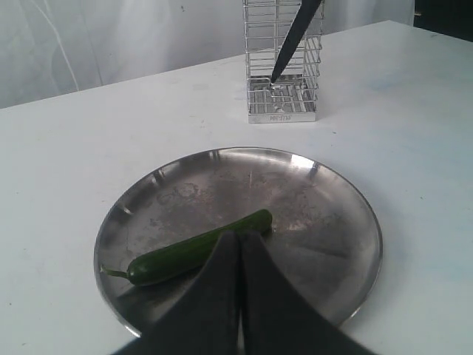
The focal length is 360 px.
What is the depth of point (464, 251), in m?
0.31
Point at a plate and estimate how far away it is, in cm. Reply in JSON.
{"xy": [324, 242], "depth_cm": 32.6}
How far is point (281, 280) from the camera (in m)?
0.09
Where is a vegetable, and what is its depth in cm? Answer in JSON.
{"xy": [161, 264], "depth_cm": 29.7}
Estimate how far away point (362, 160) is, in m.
0.44
